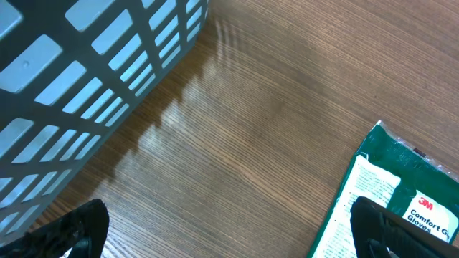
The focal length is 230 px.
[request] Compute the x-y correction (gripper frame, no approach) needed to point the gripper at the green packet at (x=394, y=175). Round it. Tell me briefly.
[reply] Move the gripper 18 cm right and 9 cm down.
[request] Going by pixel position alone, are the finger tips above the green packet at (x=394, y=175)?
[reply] No.
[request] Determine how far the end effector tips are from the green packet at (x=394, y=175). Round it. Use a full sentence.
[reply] The green packet at (x=394, y=175) is located 25 cm from the end effector's fingertips.
